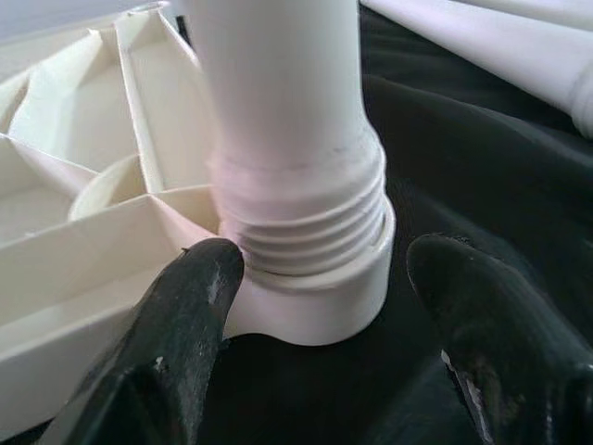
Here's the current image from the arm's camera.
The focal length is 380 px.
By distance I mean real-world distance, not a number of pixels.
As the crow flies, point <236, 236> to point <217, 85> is 0.039 meters.
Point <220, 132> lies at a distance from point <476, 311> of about 0.066 meters.
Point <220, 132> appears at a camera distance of 0.086 meters.
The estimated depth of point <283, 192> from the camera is 0.085 meters.
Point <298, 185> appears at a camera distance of 0.084 meters.
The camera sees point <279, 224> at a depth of 0.089 meters.
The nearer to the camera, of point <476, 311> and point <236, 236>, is point <476, 311>.
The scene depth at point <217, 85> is 0.076 meters.
